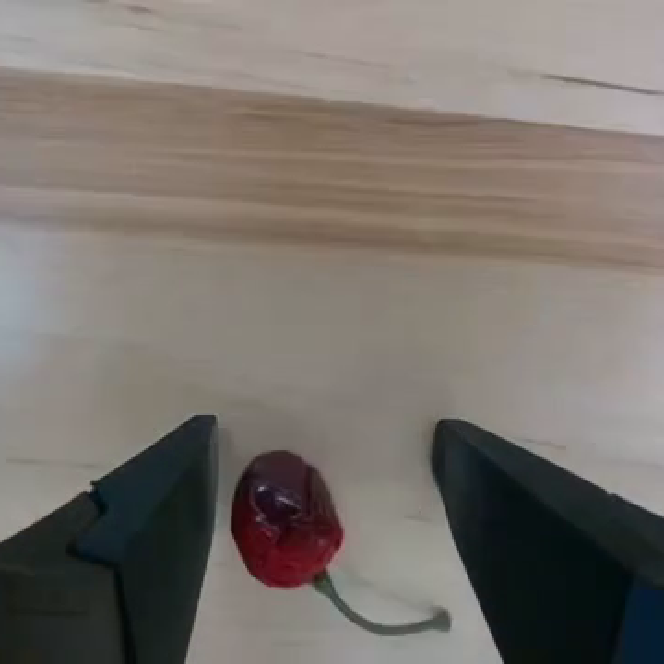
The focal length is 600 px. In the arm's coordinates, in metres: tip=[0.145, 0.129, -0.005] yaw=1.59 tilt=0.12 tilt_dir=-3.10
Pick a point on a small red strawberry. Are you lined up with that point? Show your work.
Small red strawberry: at (284, 521)
Spot straight below the gripper: (329, 434)
Offset right in the image ≈ -0.008 m
Offset up in the image ≈ -0.011 m
Image right, in the arm's axes = (cos(yaw), sin(yaw)) = (cos(1.59), sin(1.59)) = (-0.019, 1.000)
Image up, in the arm's axes = (-sin(yaw), cos(yaw)) = (-1.000, -0.019)
Move = offset right * image right + offset up * image up = -0.008 * (-0.019, 1.000) + (-0.011) * (-1.000, -0.019) = (0.011, -0.008) m
New position = tip + move = (0.145, 0.129) + (0.011, -0.008) = (0.156, 0.121) m
Distance to move = sqrt(0.011^2 + (-0.008)^2) = 0.014 m
Lined up (within 0.02 m)? 0.014 < 0.02, so yes
